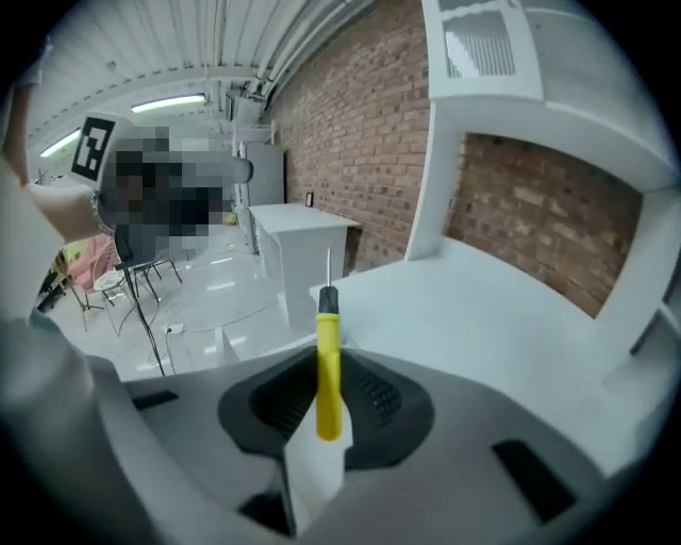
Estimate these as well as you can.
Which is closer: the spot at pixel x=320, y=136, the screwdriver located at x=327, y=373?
screwdriver located at x=327, y=373
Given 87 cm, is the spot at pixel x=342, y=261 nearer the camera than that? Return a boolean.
False
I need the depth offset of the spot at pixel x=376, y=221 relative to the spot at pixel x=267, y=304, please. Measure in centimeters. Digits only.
-35.6
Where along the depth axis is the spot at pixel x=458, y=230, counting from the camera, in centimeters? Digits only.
58.8
